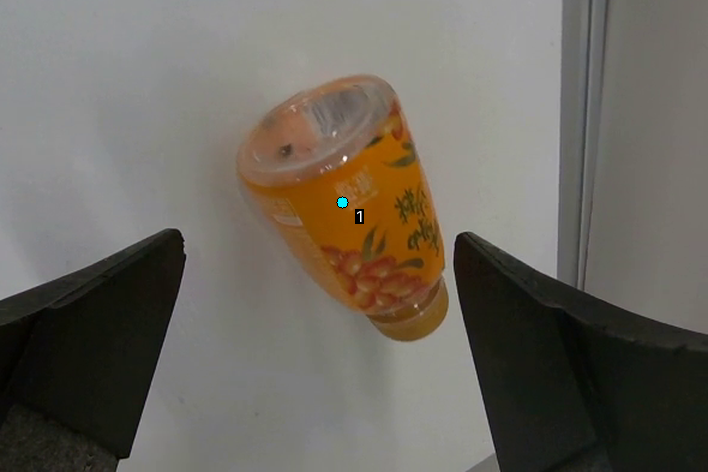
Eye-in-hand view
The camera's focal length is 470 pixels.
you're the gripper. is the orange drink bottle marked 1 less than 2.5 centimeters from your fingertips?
yes

